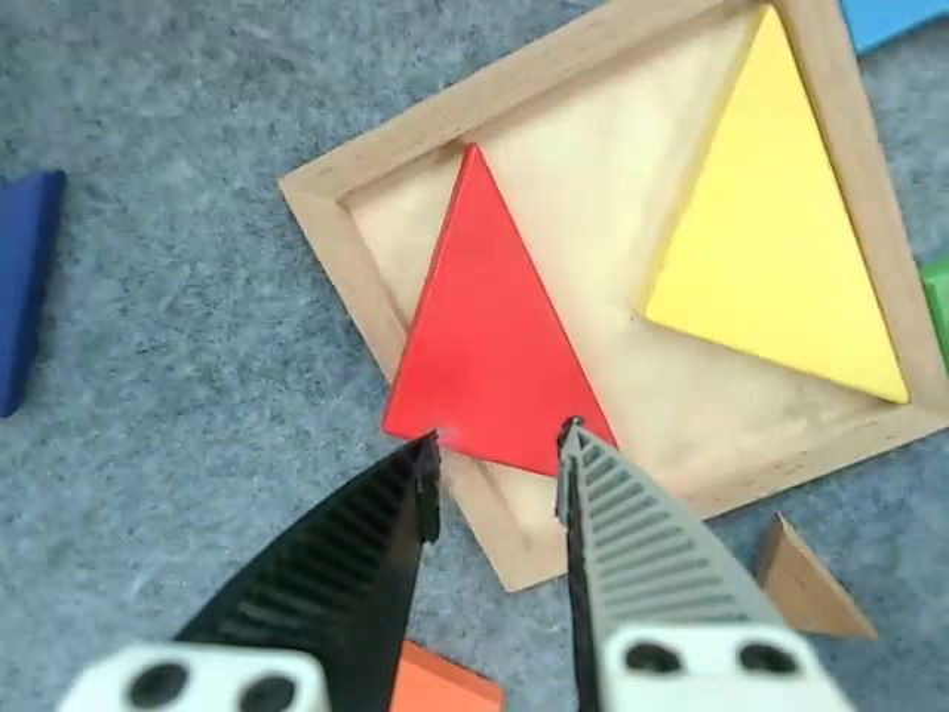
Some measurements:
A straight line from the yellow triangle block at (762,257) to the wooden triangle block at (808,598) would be 3.7 inches long.
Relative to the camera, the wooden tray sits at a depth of 6.0 inches.
